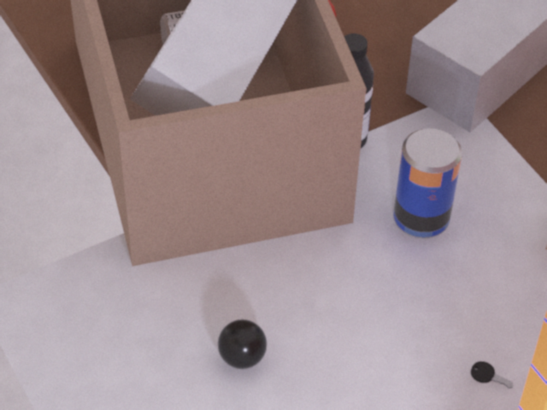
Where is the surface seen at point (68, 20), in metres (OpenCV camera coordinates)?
(-0.270, -0.243, 1.801)

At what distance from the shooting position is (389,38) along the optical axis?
1789mm

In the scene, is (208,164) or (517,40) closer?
(208,164)

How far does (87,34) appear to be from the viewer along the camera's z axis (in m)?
1.541

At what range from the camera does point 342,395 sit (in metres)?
1.433

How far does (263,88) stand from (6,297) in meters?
0.432

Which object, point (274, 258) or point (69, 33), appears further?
point (69, 33)

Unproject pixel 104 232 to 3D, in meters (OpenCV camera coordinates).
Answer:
(-0.312, 0.051, 2.529)

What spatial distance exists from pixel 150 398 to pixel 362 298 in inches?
10.34

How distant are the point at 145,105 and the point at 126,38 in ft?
1.054

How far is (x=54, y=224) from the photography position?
8.335ft

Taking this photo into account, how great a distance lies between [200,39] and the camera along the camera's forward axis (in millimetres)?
1443

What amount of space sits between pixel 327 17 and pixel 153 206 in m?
0.279

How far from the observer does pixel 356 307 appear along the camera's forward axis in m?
1.506

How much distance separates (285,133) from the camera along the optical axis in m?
1.436

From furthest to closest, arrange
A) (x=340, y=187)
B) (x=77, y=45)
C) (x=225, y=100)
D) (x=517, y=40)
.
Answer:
(x=77, y=45), (x=517, y=40), (x=340, y=187), (x=225, y=100)

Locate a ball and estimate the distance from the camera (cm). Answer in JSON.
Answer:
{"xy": [242, 344], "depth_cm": 141.5}

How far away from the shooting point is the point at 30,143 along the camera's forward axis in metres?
2.671
